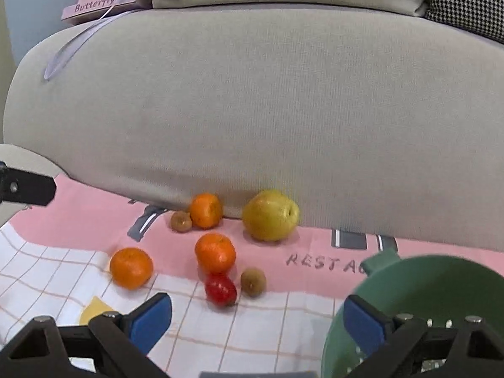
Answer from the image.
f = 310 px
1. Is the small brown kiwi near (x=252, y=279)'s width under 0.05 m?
yes
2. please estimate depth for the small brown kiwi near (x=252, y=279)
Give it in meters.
0.308 m, roughly.
